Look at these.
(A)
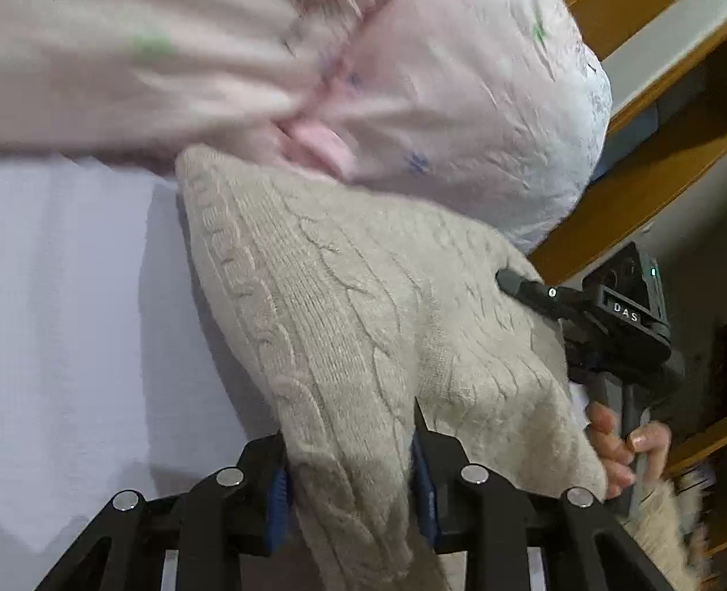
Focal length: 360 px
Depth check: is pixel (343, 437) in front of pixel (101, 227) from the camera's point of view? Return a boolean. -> true
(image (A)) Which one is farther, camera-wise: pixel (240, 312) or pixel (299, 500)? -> pixel (240, 312)
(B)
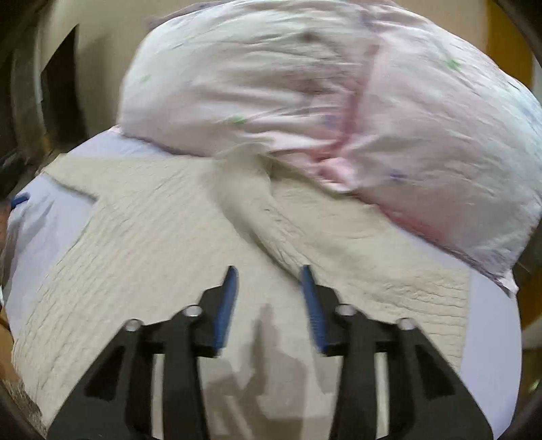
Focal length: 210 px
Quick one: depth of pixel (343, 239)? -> around 0.255 metres
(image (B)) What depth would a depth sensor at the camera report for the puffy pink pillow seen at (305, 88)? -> around 0.291 metres
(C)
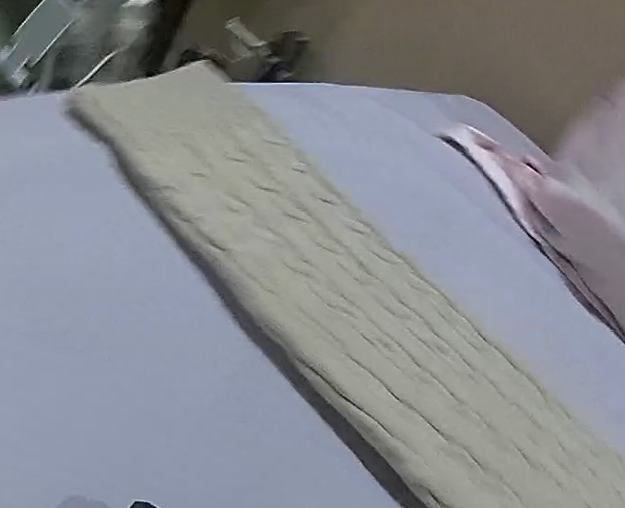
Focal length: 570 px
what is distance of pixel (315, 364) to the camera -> around 0.179 metres
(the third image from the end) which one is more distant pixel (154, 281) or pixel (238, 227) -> pixel (154, 281)
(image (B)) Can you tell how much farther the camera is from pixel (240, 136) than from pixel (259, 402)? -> around 0.207 metres
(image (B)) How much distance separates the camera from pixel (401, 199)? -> around 0.288 metres
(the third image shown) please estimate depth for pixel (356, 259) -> around 0.226 metres
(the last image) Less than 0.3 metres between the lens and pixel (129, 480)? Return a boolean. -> true
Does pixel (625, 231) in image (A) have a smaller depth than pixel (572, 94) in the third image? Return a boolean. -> false
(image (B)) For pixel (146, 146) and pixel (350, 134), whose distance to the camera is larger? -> pixel (146, 146)
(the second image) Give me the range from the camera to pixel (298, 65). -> around 0.270 metres
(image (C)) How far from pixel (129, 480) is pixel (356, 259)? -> around 0.125 metres
